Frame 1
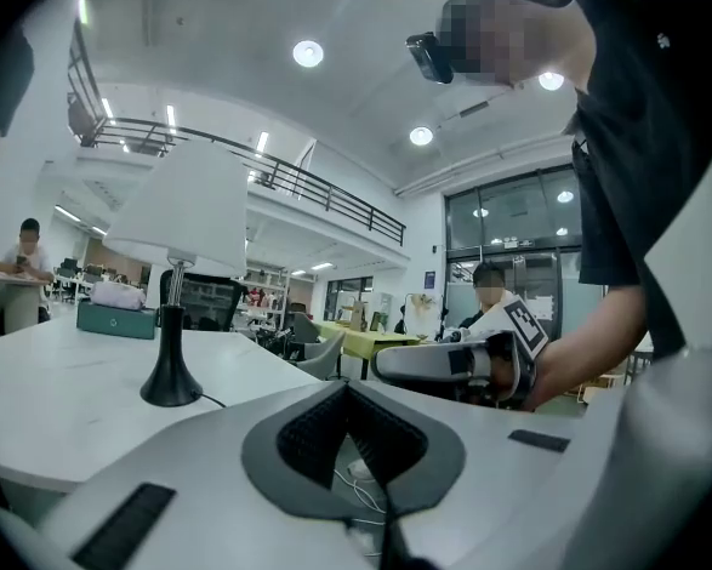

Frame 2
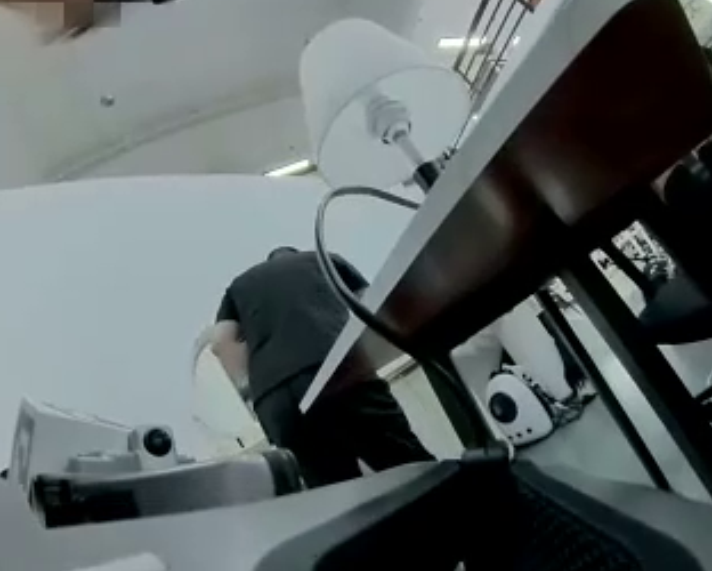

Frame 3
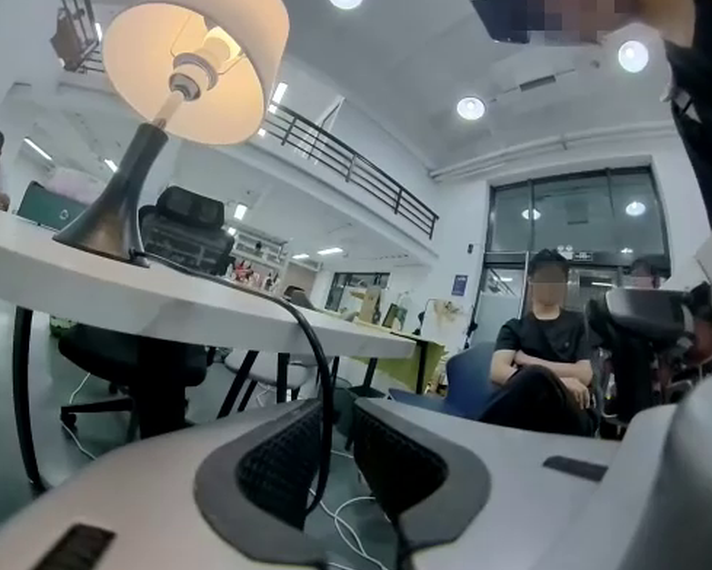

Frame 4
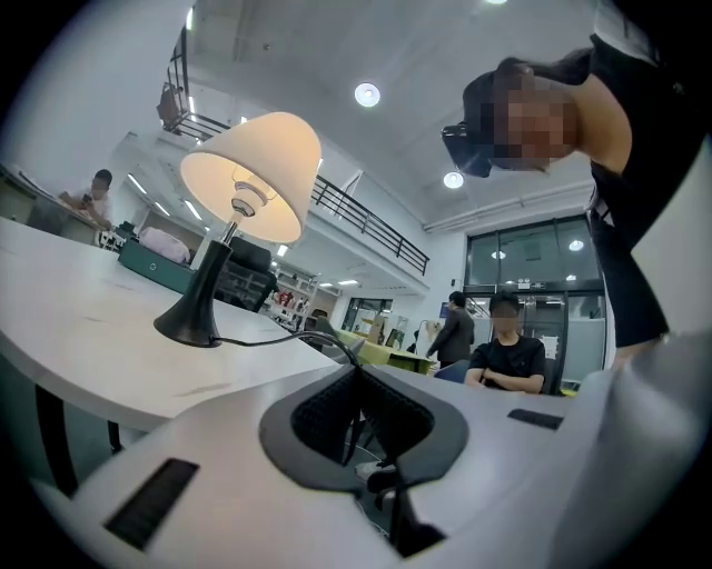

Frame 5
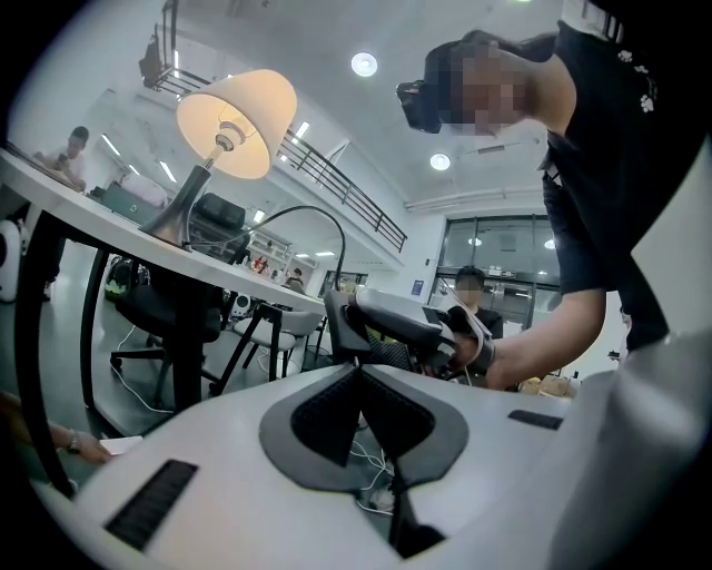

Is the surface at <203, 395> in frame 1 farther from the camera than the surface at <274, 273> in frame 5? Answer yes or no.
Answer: no
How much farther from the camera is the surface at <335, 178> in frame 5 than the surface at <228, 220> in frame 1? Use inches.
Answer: 130.5
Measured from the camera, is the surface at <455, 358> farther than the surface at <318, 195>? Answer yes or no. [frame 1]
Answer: no
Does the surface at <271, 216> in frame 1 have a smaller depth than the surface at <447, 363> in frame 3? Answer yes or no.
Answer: no
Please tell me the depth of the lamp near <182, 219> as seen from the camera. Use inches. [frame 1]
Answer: 5.5
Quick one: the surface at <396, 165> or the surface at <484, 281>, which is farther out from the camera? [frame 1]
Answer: surface at <396, 165>
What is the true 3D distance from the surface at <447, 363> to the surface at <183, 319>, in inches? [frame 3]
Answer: 54.2
